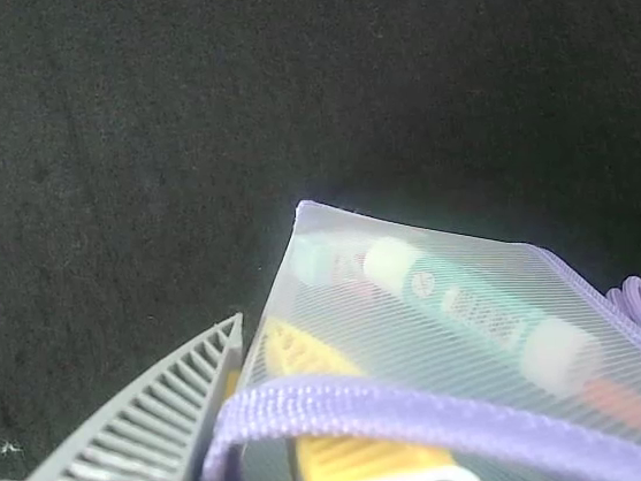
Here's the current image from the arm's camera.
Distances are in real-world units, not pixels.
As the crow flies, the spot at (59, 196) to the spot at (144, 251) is six centimetres.
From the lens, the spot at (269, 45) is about twenty-nine centimetres away.
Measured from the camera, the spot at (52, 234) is twenty-nine centimetres away.
